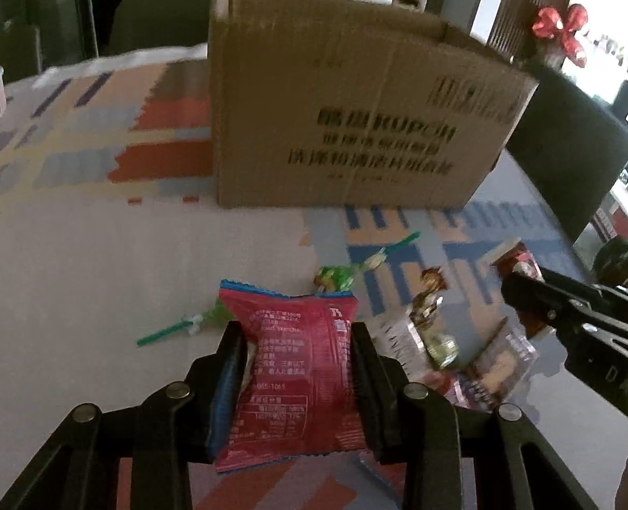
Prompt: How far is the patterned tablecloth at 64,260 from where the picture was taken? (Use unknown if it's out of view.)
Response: In camera coordinates, the patterned tablecloth at 64,260 has a depth of 196 mm.

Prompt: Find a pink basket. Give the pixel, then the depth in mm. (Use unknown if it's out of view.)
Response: unknown

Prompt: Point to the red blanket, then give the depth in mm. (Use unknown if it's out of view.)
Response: unknown

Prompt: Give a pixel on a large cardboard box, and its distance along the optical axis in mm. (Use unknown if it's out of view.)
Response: 353,123, 198 mm

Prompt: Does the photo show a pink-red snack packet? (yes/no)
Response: yes

